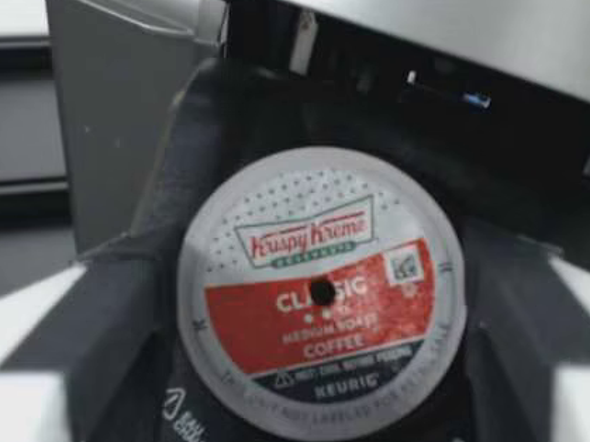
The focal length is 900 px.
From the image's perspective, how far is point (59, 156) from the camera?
593mm

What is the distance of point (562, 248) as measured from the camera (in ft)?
0.598

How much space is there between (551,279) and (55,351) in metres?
0.050

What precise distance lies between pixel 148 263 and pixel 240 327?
0.070ft

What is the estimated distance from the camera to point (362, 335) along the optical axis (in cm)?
11.9

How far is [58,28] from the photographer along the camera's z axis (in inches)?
10.06

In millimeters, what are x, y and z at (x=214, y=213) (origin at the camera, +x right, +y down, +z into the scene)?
(-11, -1, 121)

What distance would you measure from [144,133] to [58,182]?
0.318 metres

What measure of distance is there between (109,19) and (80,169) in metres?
0.062

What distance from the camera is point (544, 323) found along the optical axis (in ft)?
0.264

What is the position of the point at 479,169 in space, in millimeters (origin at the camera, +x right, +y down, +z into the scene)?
(38, -11, 183)

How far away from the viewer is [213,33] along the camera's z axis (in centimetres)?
23.1

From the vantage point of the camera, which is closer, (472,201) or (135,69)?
(472,201)

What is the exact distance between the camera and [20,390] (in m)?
0.069

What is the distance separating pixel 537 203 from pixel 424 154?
0.083 feet

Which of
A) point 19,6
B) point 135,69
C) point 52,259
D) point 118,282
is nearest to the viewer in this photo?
point 118,282

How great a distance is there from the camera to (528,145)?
18.8 cm

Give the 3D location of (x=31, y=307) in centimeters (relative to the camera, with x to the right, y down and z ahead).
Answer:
(-2.5, 0.8, 8.7)

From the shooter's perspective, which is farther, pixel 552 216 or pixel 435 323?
pixel 552 216

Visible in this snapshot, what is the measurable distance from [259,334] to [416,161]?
74 millimetres

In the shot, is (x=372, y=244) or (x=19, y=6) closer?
(x=372, y=244)

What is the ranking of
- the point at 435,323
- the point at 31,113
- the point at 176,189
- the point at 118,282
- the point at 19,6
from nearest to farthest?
the point at 118,282
the point at 435,323
the point at 176,189
the point at 31,113
the point at 19,6

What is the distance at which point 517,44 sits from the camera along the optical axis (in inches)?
5.25
